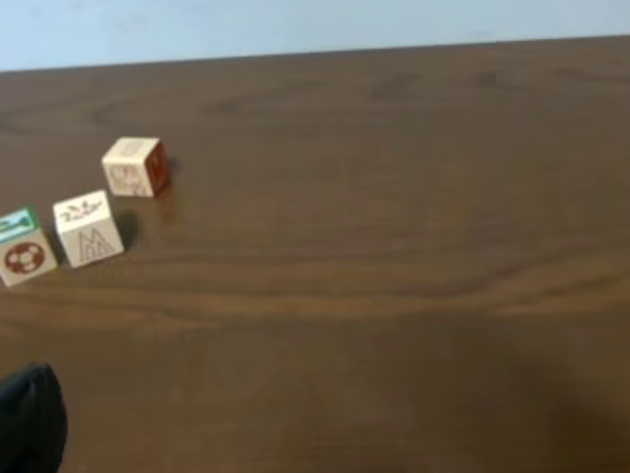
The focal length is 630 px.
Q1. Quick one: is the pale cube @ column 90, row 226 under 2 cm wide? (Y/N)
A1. N

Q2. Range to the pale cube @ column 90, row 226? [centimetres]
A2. About 35.8 cm from the camera.

